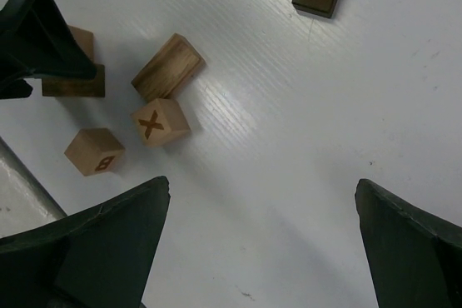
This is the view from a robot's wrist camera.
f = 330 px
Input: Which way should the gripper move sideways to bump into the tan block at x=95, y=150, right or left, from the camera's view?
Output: Left
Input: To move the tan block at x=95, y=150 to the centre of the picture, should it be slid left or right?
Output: Right
